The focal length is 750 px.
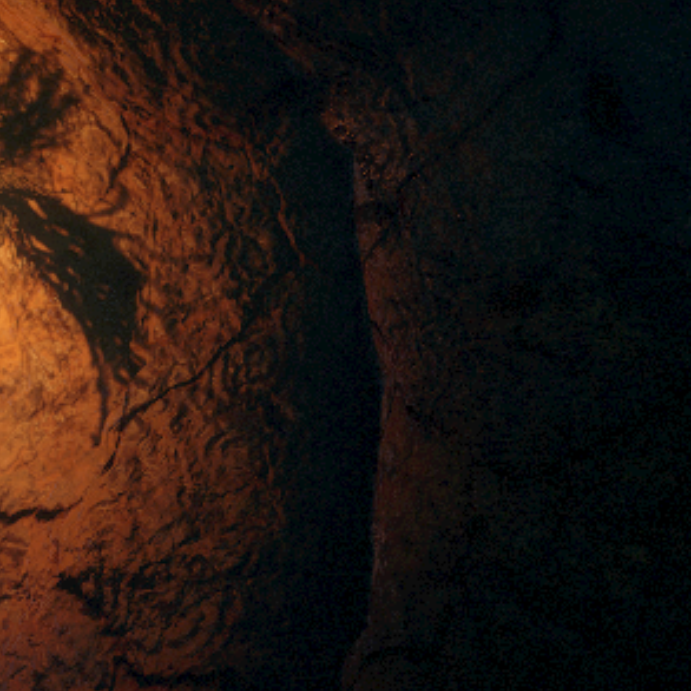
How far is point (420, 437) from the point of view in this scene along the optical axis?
168 inches

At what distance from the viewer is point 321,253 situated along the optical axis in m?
5.17

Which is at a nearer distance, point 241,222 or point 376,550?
point 376,550

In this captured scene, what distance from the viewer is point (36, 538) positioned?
204 inches

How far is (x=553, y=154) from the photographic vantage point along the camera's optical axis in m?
4.45

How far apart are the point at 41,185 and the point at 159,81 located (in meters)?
1.54

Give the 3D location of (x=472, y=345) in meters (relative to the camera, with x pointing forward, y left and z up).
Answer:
(4.33, -0.66, -0.02)

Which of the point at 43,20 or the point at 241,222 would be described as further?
the point at 241,222

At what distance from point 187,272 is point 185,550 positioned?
2022 mm

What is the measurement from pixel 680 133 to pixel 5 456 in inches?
201

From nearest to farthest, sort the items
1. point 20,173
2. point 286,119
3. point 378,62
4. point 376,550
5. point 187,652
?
point 187,652 < point 376,550 < point 378,62 < point 286,119 < point 20,173

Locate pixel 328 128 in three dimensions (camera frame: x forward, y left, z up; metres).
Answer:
(5.15, 0.15, 1.37)

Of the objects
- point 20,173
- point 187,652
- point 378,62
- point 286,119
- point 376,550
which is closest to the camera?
point 187,652

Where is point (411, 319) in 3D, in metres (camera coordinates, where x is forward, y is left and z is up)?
(4.63, -0.36, 0.13)

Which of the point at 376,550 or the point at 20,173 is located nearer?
the point at 376,550

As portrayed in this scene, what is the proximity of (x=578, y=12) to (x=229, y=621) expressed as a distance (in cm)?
371

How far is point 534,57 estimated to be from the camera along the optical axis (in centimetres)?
454

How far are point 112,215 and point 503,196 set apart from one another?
2.86 meters

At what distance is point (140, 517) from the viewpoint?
15.2 feet

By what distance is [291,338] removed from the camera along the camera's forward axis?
195 inches

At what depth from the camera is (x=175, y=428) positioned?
16.3 feet

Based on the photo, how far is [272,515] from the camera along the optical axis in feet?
14.5

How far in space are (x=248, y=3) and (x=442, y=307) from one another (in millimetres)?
1995
